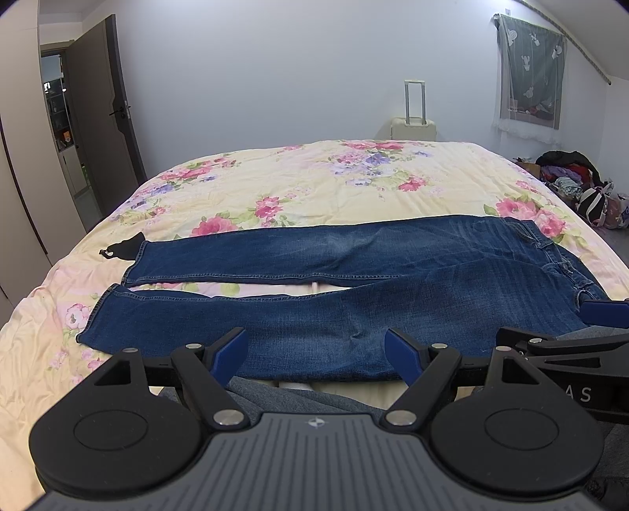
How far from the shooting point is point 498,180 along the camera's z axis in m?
0.83

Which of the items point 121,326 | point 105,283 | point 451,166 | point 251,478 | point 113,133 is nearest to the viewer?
point 251,478

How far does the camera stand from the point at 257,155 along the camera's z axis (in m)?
1.25

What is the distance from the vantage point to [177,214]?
32.51 inches

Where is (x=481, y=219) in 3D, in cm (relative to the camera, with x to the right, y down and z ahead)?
(41.1, -10.6, 64.0)

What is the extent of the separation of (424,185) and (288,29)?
6.350ft

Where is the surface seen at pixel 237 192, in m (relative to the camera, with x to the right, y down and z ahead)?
(-0.254, -0.230, 0.913)

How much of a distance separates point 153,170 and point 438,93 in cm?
268.0

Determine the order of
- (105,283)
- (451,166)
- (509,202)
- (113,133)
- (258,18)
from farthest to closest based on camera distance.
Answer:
(113,133) → (258,18) → (451,166) → (509,202) → (105,283)

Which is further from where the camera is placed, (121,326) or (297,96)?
(297,96)

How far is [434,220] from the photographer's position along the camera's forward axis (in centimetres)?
66.1

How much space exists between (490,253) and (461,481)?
59.9 cm

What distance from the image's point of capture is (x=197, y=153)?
7.753ft

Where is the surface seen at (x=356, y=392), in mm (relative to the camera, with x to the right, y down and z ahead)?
(55, 173, 363)

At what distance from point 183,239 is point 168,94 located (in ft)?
7.11

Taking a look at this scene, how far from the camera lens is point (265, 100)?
83.30 inches

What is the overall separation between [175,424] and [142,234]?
2.794ft

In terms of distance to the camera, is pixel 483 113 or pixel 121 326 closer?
pixel 121 326

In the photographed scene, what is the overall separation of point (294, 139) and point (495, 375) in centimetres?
248.9

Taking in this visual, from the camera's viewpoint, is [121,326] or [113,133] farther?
[113,133]

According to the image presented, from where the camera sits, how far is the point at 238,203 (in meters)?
0.83

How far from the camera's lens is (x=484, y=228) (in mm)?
608

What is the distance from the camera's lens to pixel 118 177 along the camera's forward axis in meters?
2.25
